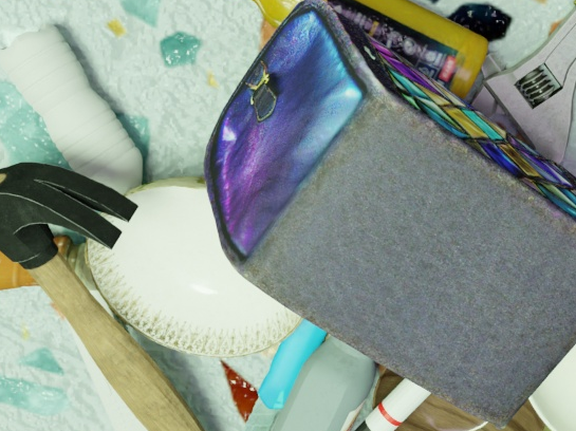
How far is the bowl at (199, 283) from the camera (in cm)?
63.6
